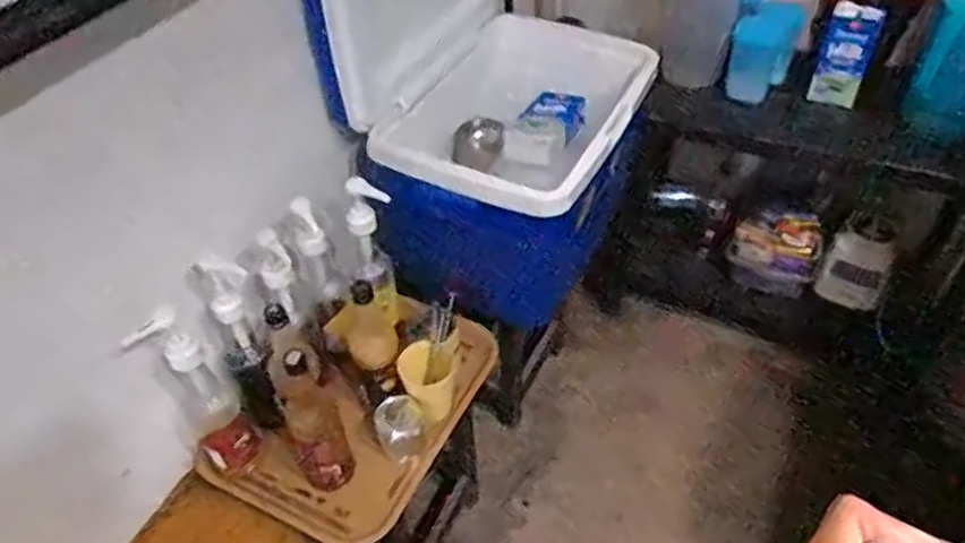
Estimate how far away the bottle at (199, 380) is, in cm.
97.1
